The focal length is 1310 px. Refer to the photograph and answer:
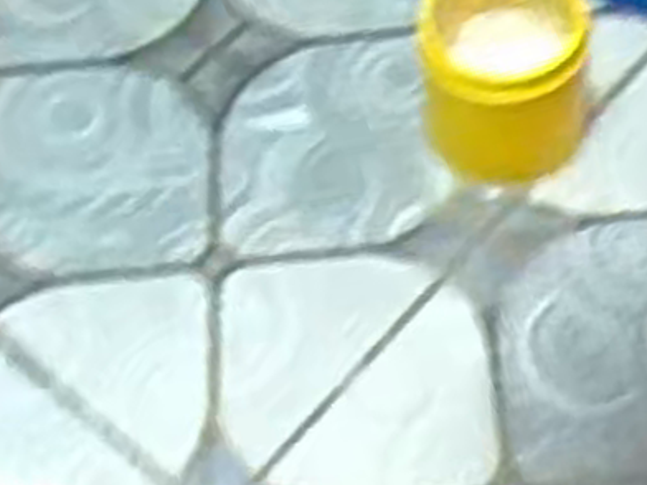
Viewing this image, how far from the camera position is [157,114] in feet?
1.87

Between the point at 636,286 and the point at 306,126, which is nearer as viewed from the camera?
the point at 636,286

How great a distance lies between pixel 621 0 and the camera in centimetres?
56.4

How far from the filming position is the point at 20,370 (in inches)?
20.26

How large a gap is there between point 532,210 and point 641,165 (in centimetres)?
4.8

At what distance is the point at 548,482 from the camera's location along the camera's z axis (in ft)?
1.51

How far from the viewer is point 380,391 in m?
0.49

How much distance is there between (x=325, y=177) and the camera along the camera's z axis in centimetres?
54.3

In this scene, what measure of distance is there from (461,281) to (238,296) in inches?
3.42

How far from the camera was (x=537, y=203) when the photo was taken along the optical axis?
0.52m

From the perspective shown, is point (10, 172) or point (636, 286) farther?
point (10, 172)

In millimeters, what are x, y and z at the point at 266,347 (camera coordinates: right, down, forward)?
(-21, 40, 504)

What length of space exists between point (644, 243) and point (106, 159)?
0.23 metres

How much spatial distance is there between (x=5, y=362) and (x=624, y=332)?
0.779 ft

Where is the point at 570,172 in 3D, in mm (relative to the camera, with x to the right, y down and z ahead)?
(100, -28, 524)

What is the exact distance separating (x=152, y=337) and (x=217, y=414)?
43 millimetres

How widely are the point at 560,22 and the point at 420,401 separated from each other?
165 mm

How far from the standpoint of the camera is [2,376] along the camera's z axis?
515 mm

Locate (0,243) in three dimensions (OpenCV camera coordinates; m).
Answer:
(-0.130, 0.000, 0.545)

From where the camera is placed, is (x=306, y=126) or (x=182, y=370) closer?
(x=182, y=370)

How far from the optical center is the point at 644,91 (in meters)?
0.54
